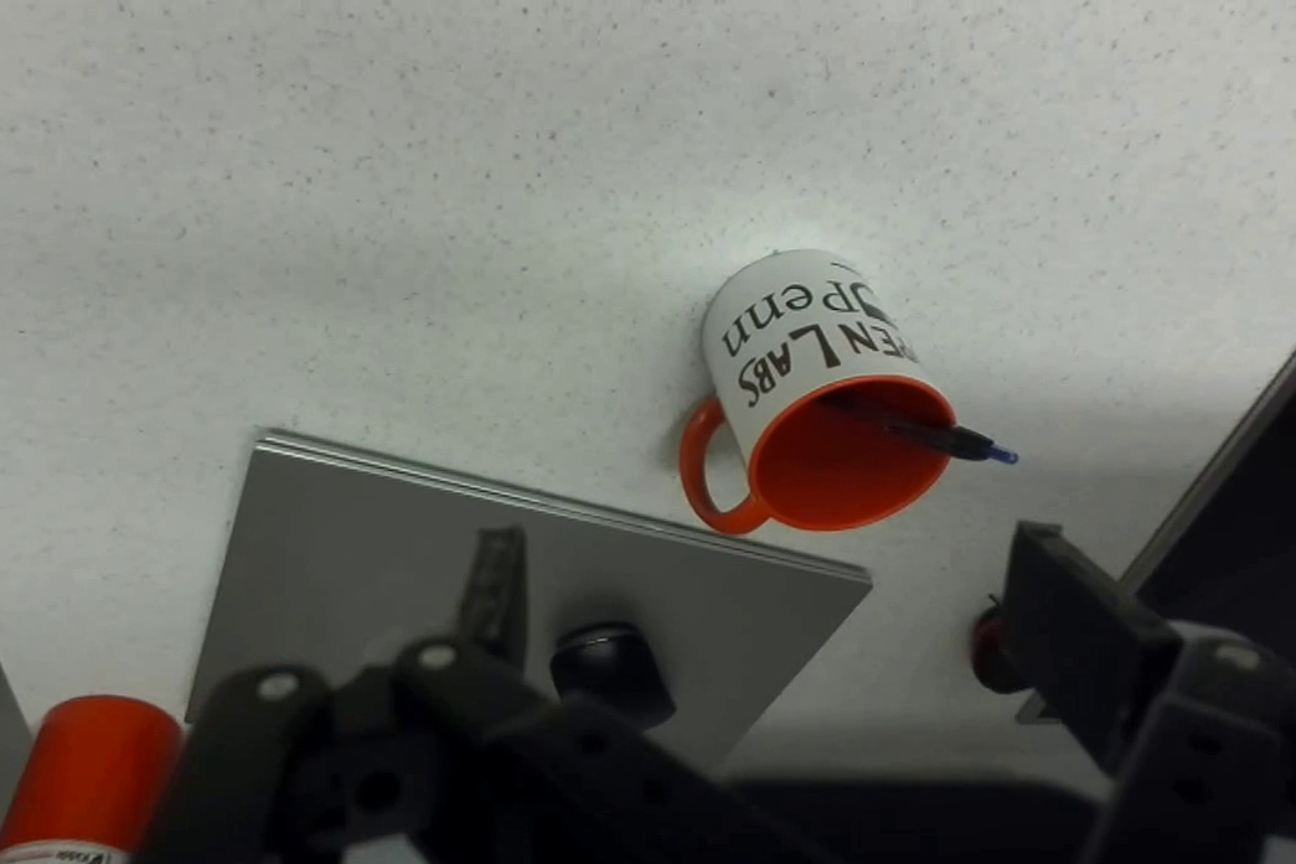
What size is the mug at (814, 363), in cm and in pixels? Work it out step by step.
Real span ≈ 12.4 cm
Edge pixels: (810, 251), (821, 530)
Span in pixels = √((821 - 810)² + (530 - 251)²) = 279 px
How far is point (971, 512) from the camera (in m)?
0.544
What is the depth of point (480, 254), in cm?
40.0
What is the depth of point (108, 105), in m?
0.343
